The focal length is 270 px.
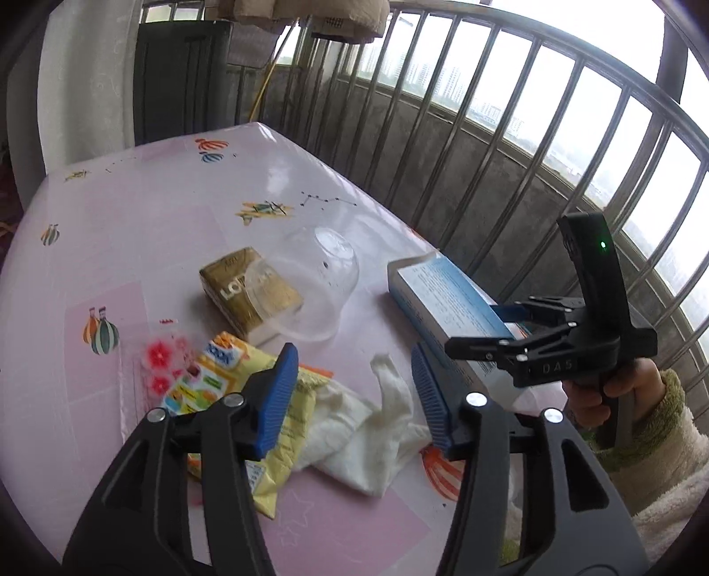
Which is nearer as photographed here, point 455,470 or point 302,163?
point 455,470

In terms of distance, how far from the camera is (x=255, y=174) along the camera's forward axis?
0.376 meters

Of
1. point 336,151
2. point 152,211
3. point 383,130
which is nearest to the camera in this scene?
point 152,211

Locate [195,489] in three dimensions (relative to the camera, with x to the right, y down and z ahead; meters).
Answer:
(-0.098, 0.127, 0.109)

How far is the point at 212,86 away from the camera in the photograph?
0.649 meters

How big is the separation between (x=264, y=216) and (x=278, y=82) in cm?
152.0

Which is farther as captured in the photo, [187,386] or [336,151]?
[336,151]

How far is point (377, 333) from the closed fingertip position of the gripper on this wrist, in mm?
107

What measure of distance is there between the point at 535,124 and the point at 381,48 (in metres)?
0.715

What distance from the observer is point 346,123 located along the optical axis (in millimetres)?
1184

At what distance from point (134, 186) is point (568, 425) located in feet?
1.631

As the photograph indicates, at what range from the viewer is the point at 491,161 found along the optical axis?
0.754 meters

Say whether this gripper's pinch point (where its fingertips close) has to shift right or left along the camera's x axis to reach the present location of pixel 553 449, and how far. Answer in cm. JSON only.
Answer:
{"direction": "right", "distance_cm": 5.2}

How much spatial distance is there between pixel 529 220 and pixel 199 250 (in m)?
0.942

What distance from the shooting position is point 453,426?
6.7 centimetres

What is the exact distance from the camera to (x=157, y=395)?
0.142 metres

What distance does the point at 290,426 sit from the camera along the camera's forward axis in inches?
5.32

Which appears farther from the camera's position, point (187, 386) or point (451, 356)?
point (451, 356)

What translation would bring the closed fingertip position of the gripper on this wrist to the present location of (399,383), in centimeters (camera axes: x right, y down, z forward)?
(2.9, 3.0, 3.7)

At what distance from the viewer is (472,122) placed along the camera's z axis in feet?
2.493

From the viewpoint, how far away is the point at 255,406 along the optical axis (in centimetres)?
7.3

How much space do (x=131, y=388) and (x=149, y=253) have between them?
0.146 m

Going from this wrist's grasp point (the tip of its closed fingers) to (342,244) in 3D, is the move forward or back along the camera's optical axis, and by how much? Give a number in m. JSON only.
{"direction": "forward", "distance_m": 0.063}

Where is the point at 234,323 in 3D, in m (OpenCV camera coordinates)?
(-0.087, 0.029, 0.182)

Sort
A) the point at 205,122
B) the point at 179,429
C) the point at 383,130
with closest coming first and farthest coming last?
the point at 179,429 → the point at 205,122 → the point at 383,130

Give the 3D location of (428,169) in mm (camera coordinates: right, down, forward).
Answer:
(286, -445, 987)

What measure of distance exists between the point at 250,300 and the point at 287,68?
5.538ft
